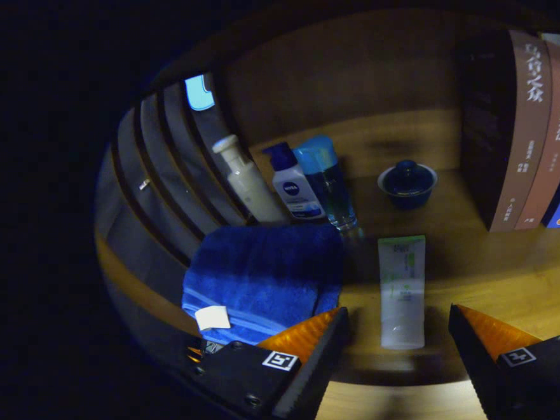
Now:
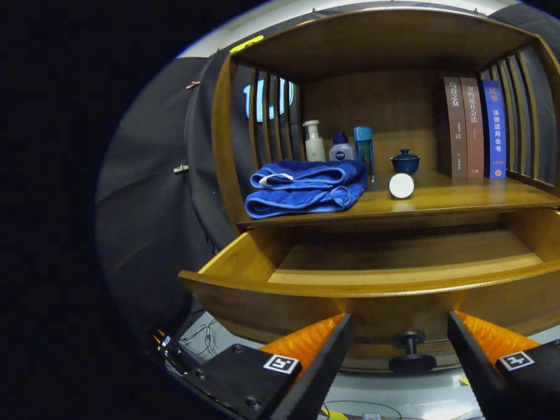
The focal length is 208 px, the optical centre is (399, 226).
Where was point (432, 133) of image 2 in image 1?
[455, 116]
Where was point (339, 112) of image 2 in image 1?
[285, 93]
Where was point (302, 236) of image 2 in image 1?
hidden
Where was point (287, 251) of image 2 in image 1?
hidden
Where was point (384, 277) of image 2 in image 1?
hidden
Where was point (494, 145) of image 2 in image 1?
out of view
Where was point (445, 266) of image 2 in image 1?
hidden
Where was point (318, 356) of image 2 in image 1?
on the gripper
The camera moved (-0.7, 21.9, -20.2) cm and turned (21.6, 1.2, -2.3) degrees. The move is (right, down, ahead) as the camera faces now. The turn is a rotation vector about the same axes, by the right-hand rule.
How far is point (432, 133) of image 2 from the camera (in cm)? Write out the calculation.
Same point in image 1: (455, 116)
Lens distortion: too large to triangulate
Depth ~ 52.2 cm
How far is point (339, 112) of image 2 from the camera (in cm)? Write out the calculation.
Same point in image 1: (285, 93)
Lens distortion: too large to triangulate
Depth ~ 48.6 cm
